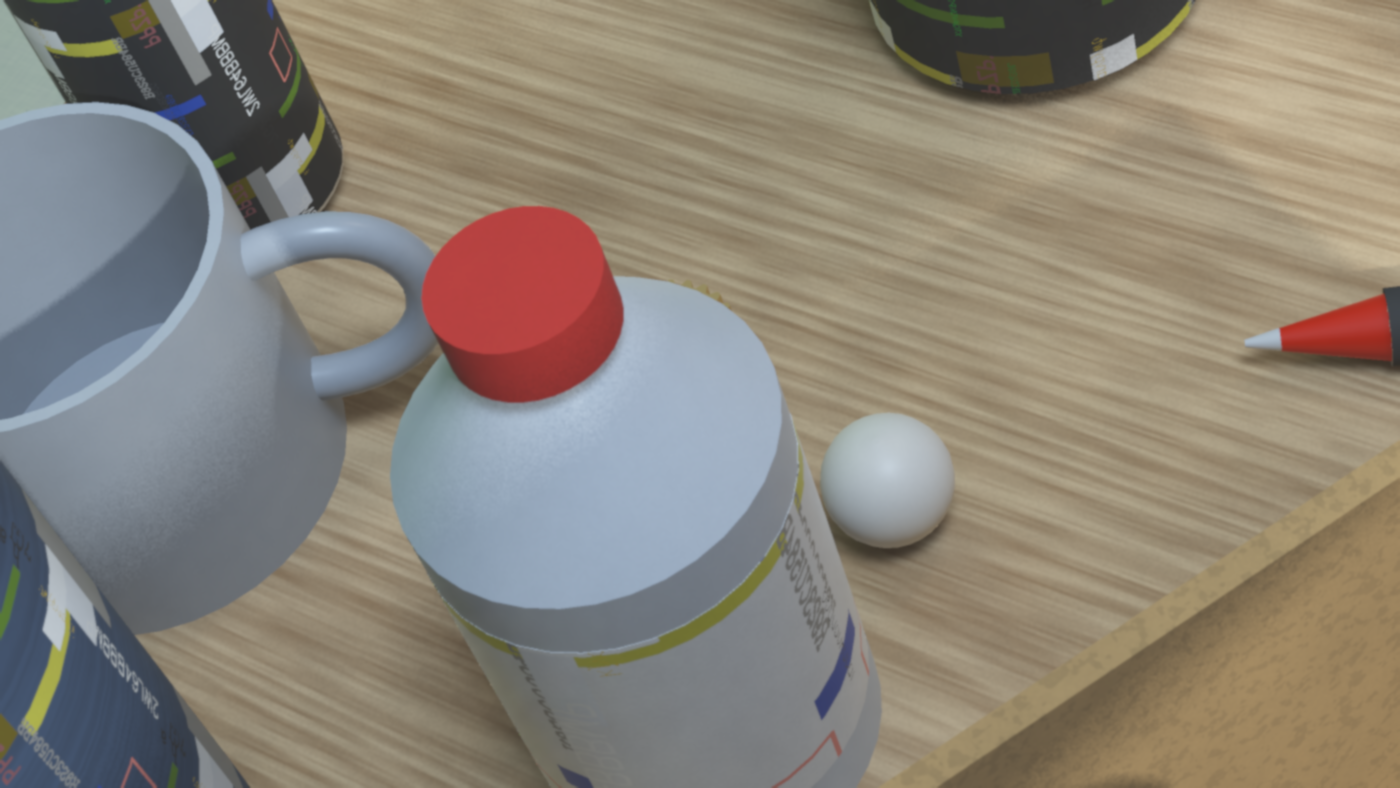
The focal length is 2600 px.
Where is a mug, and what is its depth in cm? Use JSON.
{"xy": [207, 393], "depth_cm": 52.9}
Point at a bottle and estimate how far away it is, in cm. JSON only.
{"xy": [628, 523], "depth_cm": 42.1}
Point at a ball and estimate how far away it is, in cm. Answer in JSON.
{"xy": [887, 480], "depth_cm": 51.6}
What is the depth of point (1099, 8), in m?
0.575
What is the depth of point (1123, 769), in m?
0.392
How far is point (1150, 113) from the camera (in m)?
0.590
